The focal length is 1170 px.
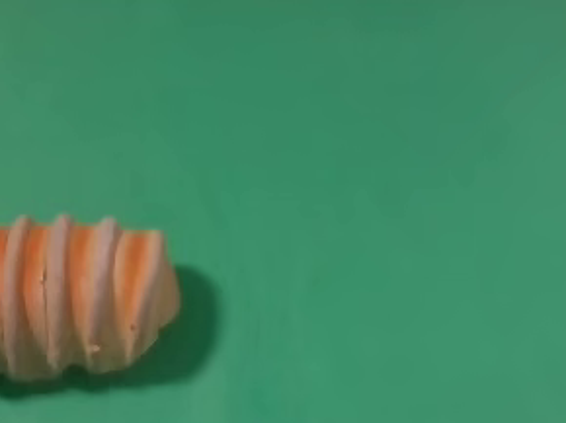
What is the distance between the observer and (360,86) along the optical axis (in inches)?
22.67

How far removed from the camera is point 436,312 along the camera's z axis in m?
0.465

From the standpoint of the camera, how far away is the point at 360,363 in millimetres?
445

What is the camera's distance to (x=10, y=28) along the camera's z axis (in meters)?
0.613

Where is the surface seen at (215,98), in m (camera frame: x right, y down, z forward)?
(-0.032, -0.054, 0.568)

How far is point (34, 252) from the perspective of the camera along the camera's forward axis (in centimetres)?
41.9

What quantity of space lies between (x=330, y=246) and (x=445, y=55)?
14.9 cm

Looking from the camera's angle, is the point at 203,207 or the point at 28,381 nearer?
the point at 28,381

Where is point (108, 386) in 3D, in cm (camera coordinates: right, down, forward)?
(-6.5, 6.6, 43.4)

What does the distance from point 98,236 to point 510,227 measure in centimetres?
17.8

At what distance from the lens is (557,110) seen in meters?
0.562

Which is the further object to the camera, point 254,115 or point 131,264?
point 254,115

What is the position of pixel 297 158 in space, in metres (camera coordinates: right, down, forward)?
(0.007, -0.024, 0.534)

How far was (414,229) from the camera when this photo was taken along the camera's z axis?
50.0cm

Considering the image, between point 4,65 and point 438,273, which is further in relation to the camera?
point 4,65

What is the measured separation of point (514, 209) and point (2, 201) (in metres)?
0.220

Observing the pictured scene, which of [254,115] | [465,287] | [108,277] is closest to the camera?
[108,277]

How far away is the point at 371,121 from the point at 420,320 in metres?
0.127

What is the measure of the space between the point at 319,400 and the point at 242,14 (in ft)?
0.853

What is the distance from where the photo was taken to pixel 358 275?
47.9 centimetres

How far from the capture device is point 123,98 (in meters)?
0.568

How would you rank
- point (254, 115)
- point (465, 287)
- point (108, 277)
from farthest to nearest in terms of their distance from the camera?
point (254, 115) > point (465, 287) > point (108, 277)

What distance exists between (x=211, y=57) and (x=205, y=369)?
205 mm
